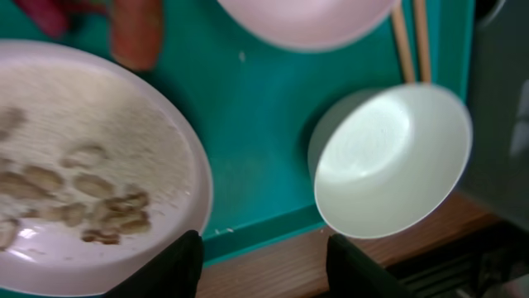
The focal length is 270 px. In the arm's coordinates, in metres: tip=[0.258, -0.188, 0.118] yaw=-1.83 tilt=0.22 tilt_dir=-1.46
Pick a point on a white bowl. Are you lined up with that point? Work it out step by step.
White bowl: pixel (390, 146)
Going straight down, the gripper lands at: (232, 137)
Gap right in the picture: about 0.137 m
Gap up in the picture: about -0.016 m
Picture right, in the arm's axes = (cos(yaw), sin(yaw)) = (cos(-1.83), sin(-1.83)) = (-0.256, -0.967)
Picture up, in the arm's axes = (-sin(yaw), cos(yaw)) = (0.967, -0.256)
Move = gap right * picture right + gap up * picture up = 0.137 * (-0.256, -0.967) + (-0.016) * (0.967, -0.256) = (-0.051, -0.128) m
Target = tip + move = (0.258, -0.188) + (-0.051, -0.128) = (0.207, -0.316) m
Length of the move = sqrt((-0.051)^2 + (-0.128)^2) = 0.138 m
Lined up (within 0.02 m)? 0.138 >= 0.02, so no
